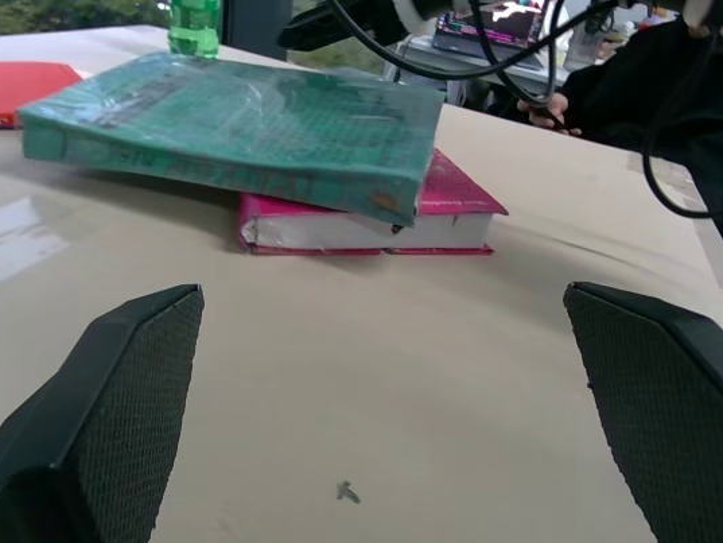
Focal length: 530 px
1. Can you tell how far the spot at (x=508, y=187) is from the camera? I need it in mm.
450mm.
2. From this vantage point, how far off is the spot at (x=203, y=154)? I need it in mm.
288mm.
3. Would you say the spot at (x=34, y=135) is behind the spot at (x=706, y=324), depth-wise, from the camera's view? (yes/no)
Yes.
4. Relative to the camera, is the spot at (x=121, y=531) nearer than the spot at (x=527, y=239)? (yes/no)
Yes.
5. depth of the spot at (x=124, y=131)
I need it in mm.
294mm.
